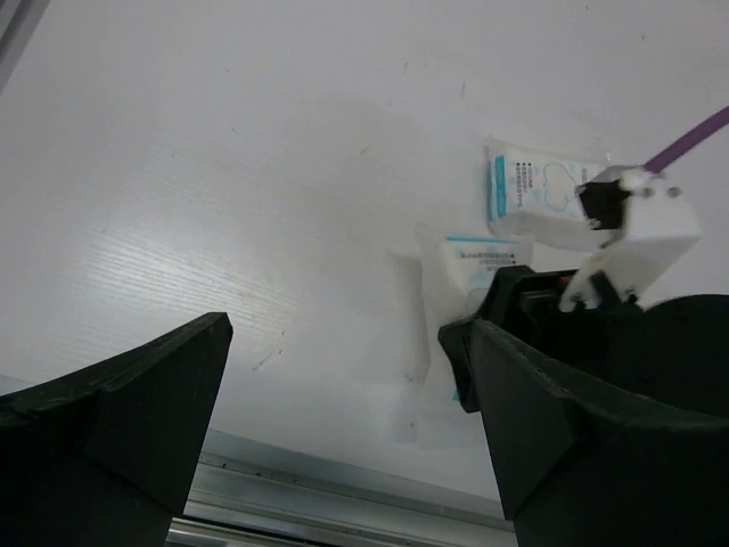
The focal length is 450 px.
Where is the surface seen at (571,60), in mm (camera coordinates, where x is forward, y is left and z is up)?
(495, -231, 242)

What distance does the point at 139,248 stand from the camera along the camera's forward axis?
357 mm

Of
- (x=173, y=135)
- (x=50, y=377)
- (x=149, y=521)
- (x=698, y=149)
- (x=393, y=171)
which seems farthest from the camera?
(x=698, y=149)

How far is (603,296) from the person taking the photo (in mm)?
223

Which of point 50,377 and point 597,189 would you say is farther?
point 50,377

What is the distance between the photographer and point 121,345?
344 millimetres

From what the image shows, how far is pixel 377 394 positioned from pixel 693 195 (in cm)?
43.4

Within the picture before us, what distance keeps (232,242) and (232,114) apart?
115 mm

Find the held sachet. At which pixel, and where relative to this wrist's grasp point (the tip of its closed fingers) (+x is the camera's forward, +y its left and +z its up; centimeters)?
(475, 264), offset (16.9, -8.5, 2.6)

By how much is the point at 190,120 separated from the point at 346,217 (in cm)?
15.7

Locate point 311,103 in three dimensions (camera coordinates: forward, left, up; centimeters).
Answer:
(41.1, 4.9, 16.1)

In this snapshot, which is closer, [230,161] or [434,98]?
[230,161]

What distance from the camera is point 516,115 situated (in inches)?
18.30

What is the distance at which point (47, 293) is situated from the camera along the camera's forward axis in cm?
33.6

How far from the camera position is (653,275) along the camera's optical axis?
0.724 feet

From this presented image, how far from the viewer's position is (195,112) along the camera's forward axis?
38.3 centimetres

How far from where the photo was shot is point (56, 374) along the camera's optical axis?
0.331m

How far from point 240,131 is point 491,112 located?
252 mm
